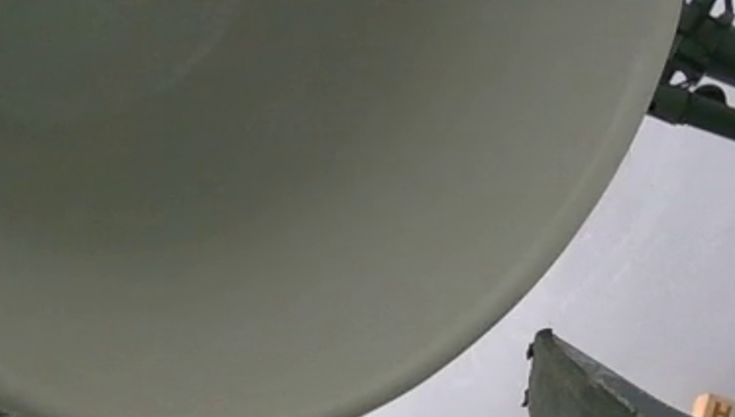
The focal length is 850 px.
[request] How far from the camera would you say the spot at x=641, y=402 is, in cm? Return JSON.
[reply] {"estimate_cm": 10.8}
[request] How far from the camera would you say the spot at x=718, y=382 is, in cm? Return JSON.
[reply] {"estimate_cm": 78.5}
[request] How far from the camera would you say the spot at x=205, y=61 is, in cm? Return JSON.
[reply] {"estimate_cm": 12.1}
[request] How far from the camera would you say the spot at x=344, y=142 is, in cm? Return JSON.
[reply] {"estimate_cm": 11.3}
